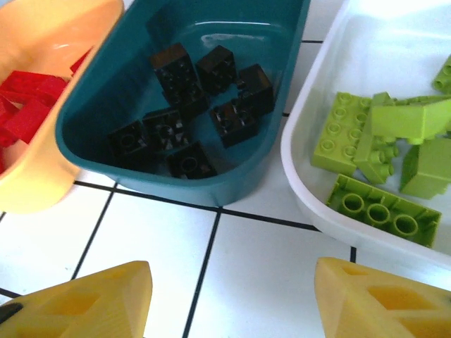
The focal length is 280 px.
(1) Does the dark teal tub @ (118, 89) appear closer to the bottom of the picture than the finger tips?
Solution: No.
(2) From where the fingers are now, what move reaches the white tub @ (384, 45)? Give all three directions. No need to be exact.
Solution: Your fingertips get to the white tub @ (384, 45) if you move the hand 15 centimeters right, 6 centimeters up and 23 centimeters forward.
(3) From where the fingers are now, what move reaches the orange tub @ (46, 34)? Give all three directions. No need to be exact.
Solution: Your fingertips get to the orange tub @ (46, 34) if you move the hand 22 centimeters left, 7 centimeters up and 31 centimeters forward.
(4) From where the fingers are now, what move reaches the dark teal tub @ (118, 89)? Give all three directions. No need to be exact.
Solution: Your fingertips get to the dark teal tub @ (118, 89) if you move the hand 10 centimeters left, 3 centimeters up and 19 centimeters forward.
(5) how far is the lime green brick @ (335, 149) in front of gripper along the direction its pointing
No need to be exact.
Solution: Counting only the direction the gripper points, the lime green brick @ (335, 149) is ahead of the jaw tips by 12 centimeters.
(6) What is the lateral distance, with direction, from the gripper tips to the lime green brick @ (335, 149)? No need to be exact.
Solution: The arm's lateral step to align the jaws with the lime green brick @ (335, 149) is 8 centimeters right.
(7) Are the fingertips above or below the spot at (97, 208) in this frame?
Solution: The fingertips appear below the spot at (97, 208) in the frame.
